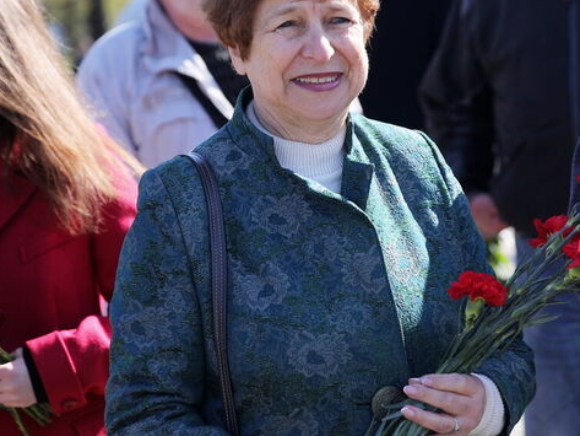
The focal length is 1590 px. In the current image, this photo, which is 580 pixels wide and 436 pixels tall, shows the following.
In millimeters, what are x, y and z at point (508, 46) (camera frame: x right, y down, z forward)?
(688, -543, 4990)

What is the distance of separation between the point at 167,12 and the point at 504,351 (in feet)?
8.24

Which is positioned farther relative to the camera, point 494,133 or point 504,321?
point 494,133

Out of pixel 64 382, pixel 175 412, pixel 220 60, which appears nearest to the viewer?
pixel 175 412

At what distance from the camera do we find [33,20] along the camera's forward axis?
12.2ft

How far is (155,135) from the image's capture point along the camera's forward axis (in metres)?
4.84

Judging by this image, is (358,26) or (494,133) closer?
(358,26)

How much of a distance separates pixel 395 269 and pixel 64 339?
932 mm

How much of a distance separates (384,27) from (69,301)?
2.84 metres

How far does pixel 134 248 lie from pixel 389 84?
3539 millimetres

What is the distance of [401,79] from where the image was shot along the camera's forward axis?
6.14m

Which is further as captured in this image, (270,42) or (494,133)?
(494,133)

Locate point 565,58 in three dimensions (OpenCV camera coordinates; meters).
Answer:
(0.86, -0.50, 4.90)

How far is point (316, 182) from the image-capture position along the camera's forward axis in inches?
110

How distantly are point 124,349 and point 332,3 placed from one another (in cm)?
69

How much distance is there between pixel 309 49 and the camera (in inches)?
107

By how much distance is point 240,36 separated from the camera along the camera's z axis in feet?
9.18

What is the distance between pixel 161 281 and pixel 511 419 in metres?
0.64

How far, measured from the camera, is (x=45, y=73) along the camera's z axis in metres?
3.67

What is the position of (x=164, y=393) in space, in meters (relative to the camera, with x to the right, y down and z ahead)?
(-0.21, 0.29, 2.68)

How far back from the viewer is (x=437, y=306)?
2790 mm

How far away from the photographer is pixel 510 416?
2.73m

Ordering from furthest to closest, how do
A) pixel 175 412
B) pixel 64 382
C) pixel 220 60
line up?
pixel 220 60 > pixel 64 382 > pixel 175 412
